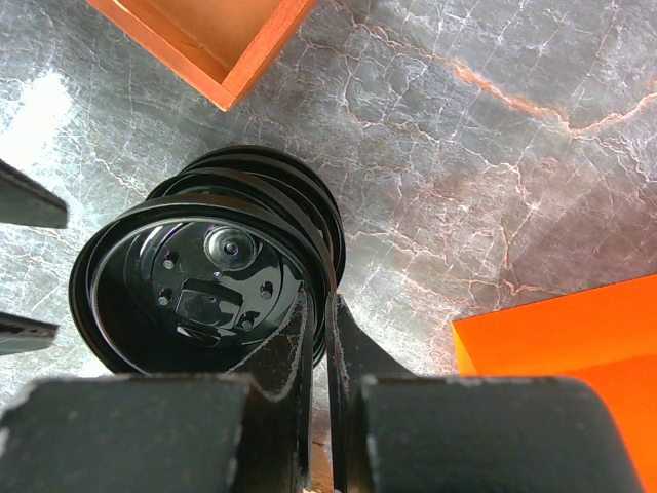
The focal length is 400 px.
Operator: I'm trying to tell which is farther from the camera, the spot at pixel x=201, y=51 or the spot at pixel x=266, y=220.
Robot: The spot at pixel x=201, y=51
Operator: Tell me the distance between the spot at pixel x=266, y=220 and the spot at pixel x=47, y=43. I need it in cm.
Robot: Approximately 13.9 cm
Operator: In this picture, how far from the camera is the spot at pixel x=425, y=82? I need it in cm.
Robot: Approximately 18.9 cm
